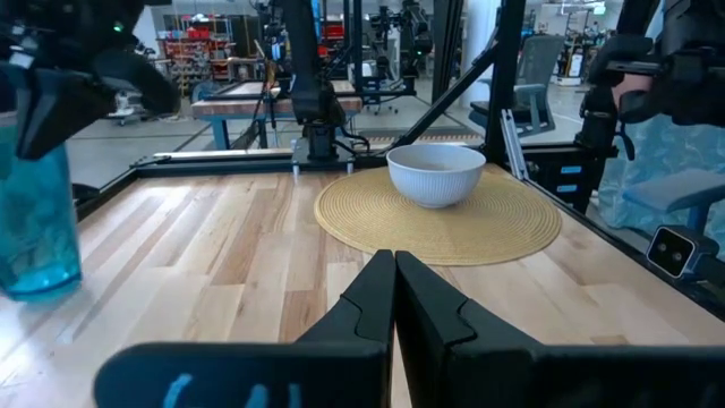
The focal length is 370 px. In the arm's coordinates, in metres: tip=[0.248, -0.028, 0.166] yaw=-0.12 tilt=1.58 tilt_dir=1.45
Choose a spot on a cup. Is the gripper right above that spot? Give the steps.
Cup: at (33, 215)
Where the gripper would land: below the image
Error right in the image ≈ -0.322 m
Error up in the image ≈ 0.220 m
Image right, in the arm's axes = (cos(yaw), sin(yaw)) = (cos(-0.12), sin(-0.12)) = (0.993, -0.120)
Image up, in the arm's axes = (-sin(yaw), cos(yaw)) = (0.120, 0.993)
Move = error right × image right + error up × image up = -0.322 × (0.993, -0.120) + 0.220 × (0.120, 0.993) = (-0.293, 0.257) m
New position = tip + move = (0.248, -0.028) + (-0.293, 0.257) = (-0.045, 0.229) m
Length of the move = √((-0.293)² + 0.257²) = 0.390 m
Lined up (within 0.02 m)? 0.390 ≥ 0.02, so no
